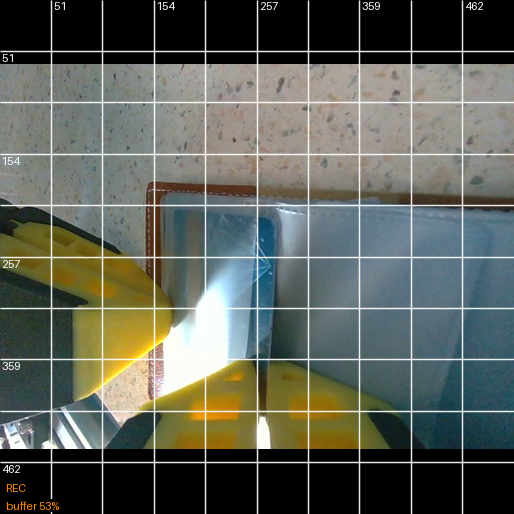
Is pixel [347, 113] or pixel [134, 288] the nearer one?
Pixel [347, 113]

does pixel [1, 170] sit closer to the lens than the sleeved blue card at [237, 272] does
Nope

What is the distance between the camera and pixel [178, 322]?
Approx. 123 millimetres

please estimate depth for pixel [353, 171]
Approx. 84 millimetres

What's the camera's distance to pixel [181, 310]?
Approx. 121 millimetres

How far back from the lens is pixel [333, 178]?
Approx. 87 millimetres

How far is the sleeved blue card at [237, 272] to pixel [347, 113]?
Approx. 55 millimetres

